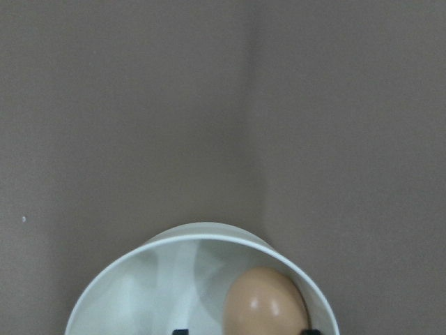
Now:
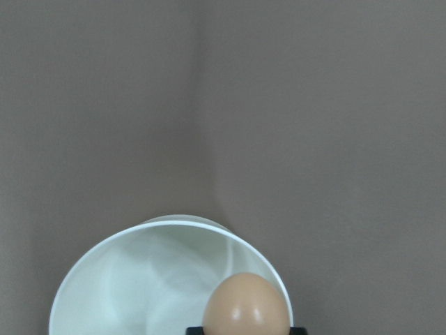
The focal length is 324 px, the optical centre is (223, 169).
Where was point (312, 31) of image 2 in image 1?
[406, 19]
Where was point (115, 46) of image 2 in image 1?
[182, 22]
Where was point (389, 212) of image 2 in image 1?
out of view
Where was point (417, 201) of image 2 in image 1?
out of view
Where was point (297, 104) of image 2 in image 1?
[380, 102]
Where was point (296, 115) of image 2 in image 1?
[377, 114]
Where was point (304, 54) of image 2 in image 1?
[393, 46]
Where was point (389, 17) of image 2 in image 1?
out of view
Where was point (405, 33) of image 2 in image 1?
out of view
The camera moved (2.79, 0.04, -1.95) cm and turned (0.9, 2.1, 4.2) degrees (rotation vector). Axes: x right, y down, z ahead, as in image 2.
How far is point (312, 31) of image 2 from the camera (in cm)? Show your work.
Match in image 1: (406, 19)
Lens distortion: small
Corrected for the turn = (406, 19) rotated by (-0.9, -2.1, -4.2) degrees = (379, 16)
Disparity in x = 379 − 312 = 67 px
Pixels from centre = 379 − 223 = 156 px
Depth = (focal length × move right − pixels from centre × move ahead) ÷ disparity = (324 × 2.79 − 156 × (-1.95)) ÷ 67 = (903.96 − (-304.2)) ÷ 67 = 1208.16 ÷ 67 = 18.0 cm
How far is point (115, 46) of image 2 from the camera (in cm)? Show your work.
Match in image 1: (182, 22)
Lens distortion: small
Corrected for the turn = (182, 22) rotated by (-0.9, -2.1, -4.2) degrees = (160, 31)
Disparity in x = 160 − 115 = 45 px
Pixels from centre = 160 − 223 = -63 px
Depth = (focal length × move right − pixels from centre × move ahead) ÷ disparity = (324 × 2.79 − (-63) × (-1.95)) ÷ 45 = (903.96 − 122.85) ÷ 45 = 781.11 ÷ 45 = 17.4 cm
